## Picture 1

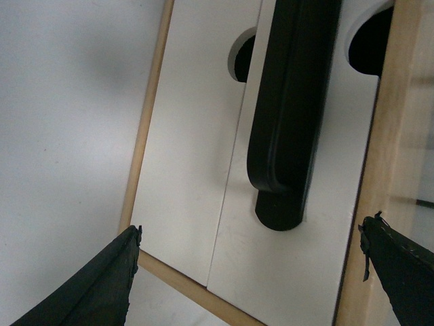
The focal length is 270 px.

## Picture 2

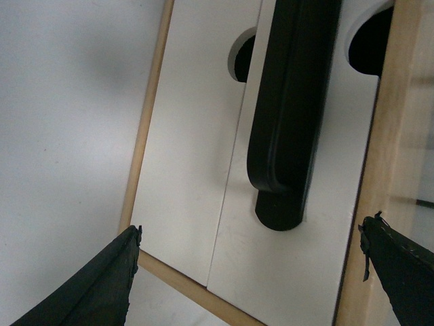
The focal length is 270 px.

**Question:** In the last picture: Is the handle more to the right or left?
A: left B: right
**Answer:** B

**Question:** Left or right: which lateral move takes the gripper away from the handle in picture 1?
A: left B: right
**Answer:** A

